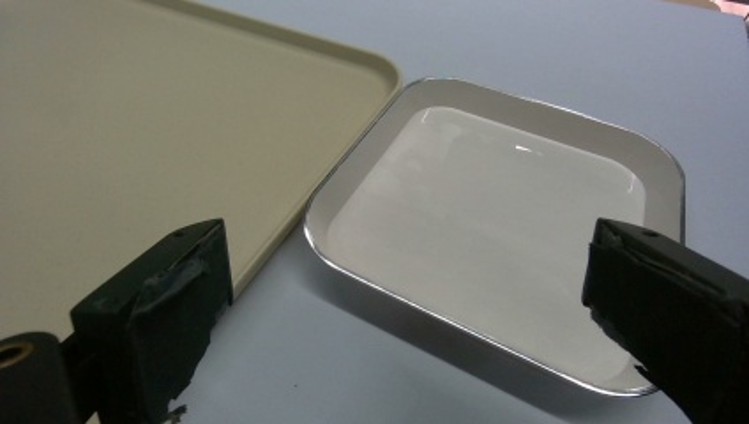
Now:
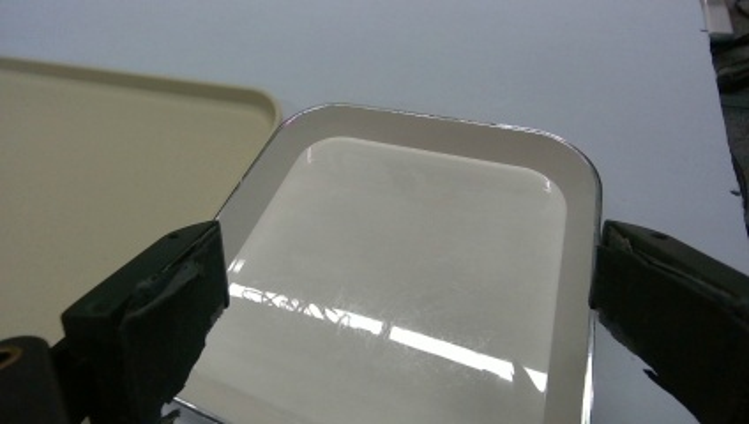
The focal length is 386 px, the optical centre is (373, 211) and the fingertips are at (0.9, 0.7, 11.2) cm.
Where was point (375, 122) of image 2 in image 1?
[484, 100]
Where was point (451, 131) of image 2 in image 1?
[550, 117]
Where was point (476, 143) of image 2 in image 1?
[570, 131]
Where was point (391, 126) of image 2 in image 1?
[497, 105]
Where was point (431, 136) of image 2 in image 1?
[532, 119]
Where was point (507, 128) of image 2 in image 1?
[601, 122]
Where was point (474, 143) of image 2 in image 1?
[568, 131]
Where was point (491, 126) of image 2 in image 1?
[588, 118]
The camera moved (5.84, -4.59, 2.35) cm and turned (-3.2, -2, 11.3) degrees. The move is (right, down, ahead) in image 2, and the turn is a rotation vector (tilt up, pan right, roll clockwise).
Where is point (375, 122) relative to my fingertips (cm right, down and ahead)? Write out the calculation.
Same point in image 1: (484, 100)
Lens distortion: small
Without the rotation = (484, 100) rotated by (3.2, 2, -11.3) degrees = (474, 53)
Shift in x = 474 - 375 = 99 px
Pixels from centre = 474 - 373 = 101 px
Depth = (focal length × move right - pixels from centre × move ahead) / shift = (386 × 5.84 - 101 × 2.35) / 99 = (2254.24 - 237.35) / 99 = 2016.89 / 99 = 20.4 cm
Right of the camera = (x - centre x) × depth / focal length = (375 - 373) × 20.4 / 386 = 0.1 cm
Down from the camera = (y - centre y) × depth / focal length = (122 - 211) × 20.4 / 386 = -4.7 cm
Offset = (right, down, depth) - fingertips = (0.1, -4.7, 20.4) - (0.9, 0.7, 11.2) = (-0.8, -5.4, 9.2) cm
Is that point where the fingertips would close? no
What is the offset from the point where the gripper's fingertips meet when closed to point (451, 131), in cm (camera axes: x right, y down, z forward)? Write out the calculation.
Same point in image 1: (550, 117)
Lens distortion: small
Without the rotation = (550, 117) rotated by (3.2, 2, -11.3) degrees = (545, 57)
Shift in x = 545 - 451 = 94 px
Pixels from centre = 545 - 373 = 172 px
Depth = (focal length × move right - pixels from centre × move ahead) / shift = (386 × 5.84 - 172 × 2.35) / 94 = (2254.24 - 404.2) / 94 = 1850.04 / 94 = 19.7 cm
Right of the camera = (x - centre x) × depth / focal length = (451 - 373) × 19.7 / 386 = 4.0 cm
Down from the camera = (y - centre y) × depth / focal length = (131 - 211) × 19.7 / 386 = -4.1 cm
Offset = (right, down, depth) - fingertips = (4.0, -4.1, 19.7) - (0.9, 0.7, 11.2) = (3.1, -4.8, 8.5) cm
Is that point where the fingertips would close? no
